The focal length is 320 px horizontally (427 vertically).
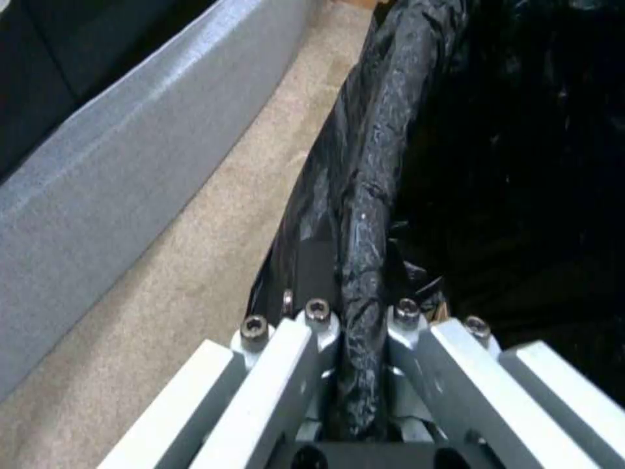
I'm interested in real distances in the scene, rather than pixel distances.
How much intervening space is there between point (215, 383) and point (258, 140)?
563mm

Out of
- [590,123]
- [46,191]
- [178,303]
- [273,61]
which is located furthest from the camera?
[273,61]

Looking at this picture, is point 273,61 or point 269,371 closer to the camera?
point 269,371

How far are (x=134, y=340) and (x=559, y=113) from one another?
1.587ft

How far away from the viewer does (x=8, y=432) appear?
0.37 metres

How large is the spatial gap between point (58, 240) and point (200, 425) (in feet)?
1.30

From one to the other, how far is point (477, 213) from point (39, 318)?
18.95 inches

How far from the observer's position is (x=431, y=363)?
83 millimetres

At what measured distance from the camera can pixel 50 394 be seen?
39.0cm

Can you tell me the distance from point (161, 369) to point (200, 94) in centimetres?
29.0

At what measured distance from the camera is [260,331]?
0.09 m

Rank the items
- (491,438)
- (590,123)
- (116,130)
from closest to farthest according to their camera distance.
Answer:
(491,438)
(590,123)
(116,130)

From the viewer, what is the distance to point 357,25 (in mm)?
796

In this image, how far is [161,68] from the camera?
40.8 cm

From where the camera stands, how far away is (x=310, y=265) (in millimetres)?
108

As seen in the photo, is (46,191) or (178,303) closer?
(46,191)

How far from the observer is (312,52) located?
2.420 feet

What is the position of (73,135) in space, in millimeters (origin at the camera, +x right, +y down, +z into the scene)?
(-265, -81, 345)

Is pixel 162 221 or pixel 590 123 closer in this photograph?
pixel 590 123

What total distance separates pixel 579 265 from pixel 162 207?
1.612 ft

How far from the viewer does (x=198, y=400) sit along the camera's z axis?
0.07 metres

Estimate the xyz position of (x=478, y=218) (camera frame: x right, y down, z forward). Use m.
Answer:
(0.122, -0.008, 0.234)

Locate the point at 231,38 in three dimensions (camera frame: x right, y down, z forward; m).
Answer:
(-0.124, -0.221, 0.476)
